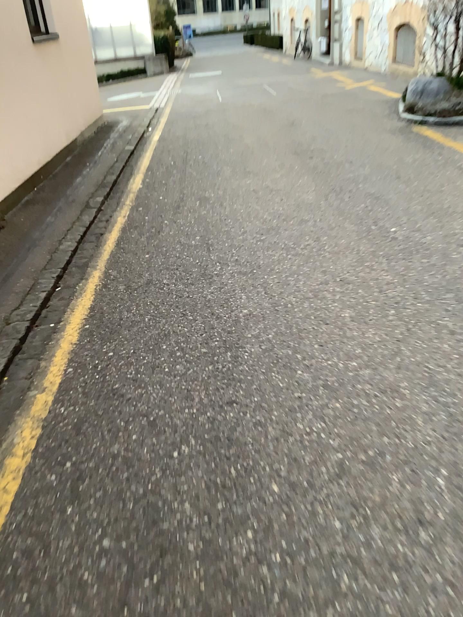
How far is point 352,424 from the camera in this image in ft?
5.98

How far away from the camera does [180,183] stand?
4926 millimetres

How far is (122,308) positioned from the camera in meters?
2.81

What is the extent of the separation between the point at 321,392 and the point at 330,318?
1.89 ft

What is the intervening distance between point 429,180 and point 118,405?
3419mm

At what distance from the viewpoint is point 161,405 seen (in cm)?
203

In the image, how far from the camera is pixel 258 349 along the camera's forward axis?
7.58 feet

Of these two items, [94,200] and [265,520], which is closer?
[265,520]

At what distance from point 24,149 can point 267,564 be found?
4.45 m

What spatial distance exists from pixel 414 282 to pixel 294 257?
2.46ft

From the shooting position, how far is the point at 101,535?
1521 millimetres

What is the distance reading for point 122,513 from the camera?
1.59 meters

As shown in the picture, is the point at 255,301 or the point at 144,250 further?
the point at 144,250

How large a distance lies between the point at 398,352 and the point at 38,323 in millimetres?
1816

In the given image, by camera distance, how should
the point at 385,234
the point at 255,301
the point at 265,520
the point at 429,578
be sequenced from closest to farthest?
the point at 429,578, the point at 265,520, the point at 255,301, the point at 385,234

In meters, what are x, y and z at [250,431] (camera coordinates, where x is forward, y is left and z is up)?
(1.84, -0.07, -0.46)

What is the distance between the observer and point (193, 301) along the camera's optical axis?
280cm

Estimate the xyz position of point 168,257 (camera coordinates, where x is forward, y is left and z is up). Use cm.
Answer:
(339, 41, 29)

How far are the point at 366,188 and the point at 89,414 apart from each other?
3144 mm

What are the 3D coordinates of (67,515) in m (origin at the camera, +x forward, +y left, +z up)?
(1.60, 0.51, -0.66)

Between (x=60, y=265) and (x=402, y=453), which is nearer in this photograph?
(x=402, y=453)

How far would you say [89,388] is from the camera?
219 cm

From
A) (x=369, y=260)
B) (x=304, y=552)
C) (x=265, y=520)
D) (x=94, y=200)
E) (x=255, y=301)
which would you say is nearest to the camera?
(x=304, y=552)
